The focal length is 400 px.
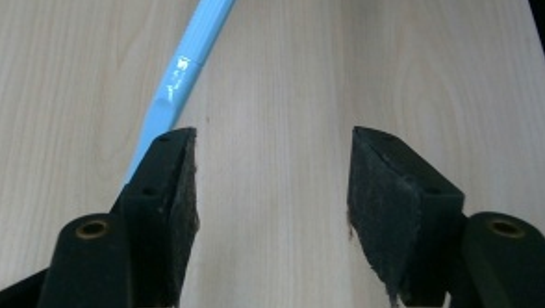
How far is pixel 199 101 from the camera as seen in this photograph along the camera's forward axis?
25.5 centimetres

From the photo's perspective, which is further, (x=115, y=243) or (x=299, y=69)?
(x=299, y=69)

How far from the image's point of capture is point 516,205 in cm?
20.2

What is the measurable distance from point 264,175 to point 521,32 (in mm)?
162

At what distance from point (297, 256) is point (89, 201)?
0.445 ft

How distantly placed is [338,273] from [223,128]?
0.105 m

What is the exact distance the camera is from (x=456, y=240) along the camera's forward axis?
7.7 centimetres

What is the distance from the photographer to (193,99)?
0.841 feet

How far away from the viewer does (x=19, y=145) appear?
27.4 centimetres

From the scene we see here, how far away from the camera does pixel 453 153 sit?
215 mm

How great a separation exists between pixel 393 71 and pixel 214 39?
126mm

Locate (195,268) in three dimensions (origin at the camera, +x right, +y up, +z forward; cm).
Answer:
(-4.3, -6.3, 22.4)

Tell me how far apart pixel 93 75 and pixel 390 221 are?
0.848 ft

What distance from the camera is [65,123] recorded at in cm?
27.2

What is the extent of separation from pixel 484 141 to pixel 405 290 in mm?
159

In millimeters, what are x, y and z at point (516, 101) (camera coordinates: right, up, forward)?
(126, 28, 216)

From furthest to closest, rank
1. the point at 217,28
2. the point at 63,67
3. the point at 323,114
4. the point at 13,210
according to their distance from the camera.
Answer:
the point at 63,67, the point at 13,210, the point at 323,114, the point at 217,28

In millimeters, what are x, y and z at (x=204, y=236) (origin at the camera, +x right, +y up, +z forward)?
(-39, -46, 228)

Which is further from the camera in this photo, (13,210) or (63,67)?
(63,67)

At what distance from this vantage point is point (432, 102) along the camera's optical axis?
225 millimetres

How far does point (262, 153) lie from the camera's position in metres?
0.236

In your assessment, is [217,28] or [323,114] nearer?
[217,28]

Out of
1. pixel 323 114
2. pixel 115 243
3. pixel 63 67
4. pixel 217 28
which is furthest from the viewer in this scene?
pixel 63 67
